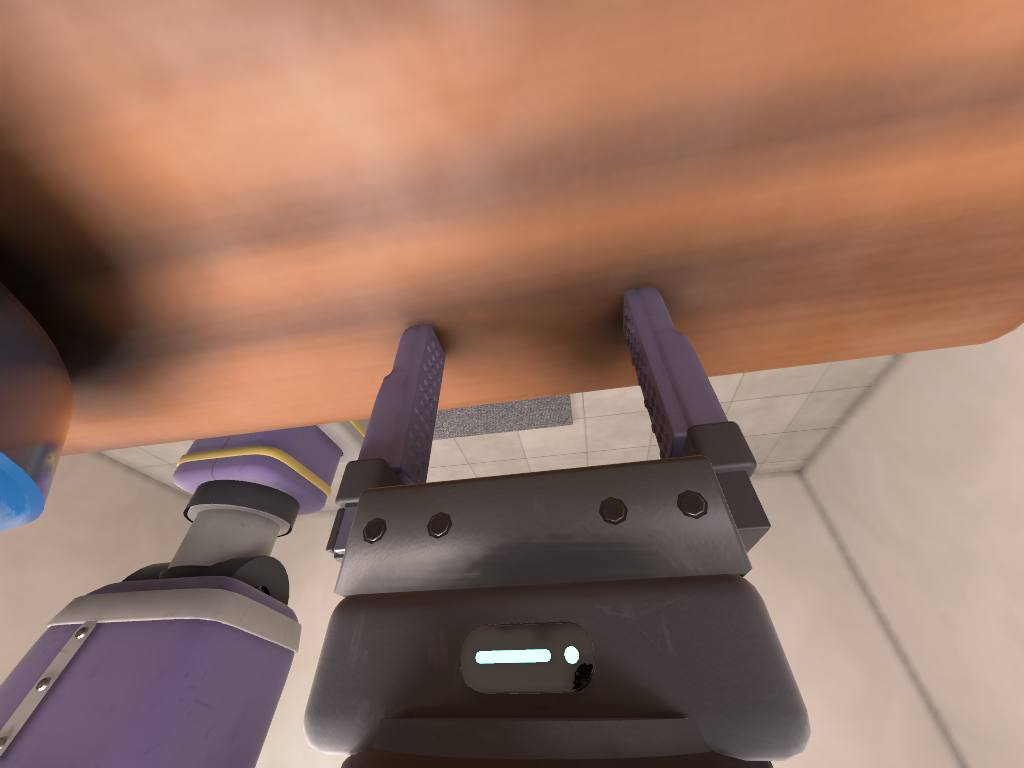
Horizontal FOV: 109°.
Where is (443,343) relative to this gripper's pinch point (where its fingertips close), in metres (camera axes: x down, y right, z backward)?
(0.006, -0.030, -0.006)

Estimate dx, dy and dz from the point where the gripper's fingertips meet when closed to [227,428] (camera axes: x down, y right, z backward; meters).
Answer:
(0.042, -0.141, -0.048)

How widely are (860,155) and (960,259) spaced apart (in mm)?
58

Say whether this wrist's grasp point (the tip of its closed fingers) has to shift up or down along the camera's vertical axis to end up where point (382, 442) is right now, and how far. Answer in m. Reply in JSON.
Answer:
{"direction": "down", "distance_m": 0.036}

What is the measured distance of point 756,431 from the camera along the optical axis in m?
1.693

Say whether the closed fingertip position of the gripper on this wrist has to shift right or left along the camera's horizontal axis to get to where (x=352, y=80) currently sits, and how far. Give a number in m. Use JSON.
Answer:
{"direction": "left", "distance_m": 0.039}

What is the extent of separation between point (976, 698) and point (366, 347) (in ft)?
7.068

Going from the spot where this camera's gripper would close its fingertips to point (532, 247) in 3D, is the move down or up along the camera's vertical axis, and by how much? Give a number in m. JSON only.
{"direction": "up", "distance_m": 0.019}

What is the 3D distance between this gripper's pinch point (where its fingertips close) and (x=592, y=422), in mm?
1550

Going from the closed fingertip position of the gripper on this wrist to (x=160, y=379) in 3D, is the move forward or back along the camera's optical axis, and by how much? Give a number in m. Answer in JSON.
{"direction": "forward", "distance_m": 0.020}

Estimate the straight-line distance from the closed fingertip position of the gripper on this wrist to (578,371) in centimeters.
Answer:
3.2

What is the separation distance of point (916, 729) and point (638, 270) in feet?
7.493

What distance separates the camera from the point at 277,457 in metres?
0.455

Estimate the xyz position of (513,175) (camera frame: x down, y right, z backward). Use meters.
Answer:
(-0.052, 0.000, -0.092)

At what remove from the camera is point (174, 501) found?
6.858ft

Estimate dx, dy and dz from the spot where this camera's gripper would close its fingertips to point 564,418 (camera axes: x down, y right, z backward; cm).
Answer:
(16.7, 21.8, -144.1)

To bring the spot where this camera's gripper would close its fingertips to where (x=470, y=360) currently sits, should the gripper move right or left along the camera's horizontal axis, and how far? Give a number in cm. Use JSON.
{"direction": "left", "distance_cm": 2.1}

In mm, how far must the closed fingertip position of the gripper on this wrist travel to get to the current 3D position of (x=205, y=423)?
160

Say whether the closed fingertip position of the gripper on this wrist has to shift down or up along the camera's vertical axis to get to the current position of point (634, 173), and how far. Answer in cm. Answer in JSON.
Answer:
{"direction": "up", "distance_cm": 3.2}

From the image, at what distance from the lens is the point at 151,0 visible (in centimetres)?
6.8
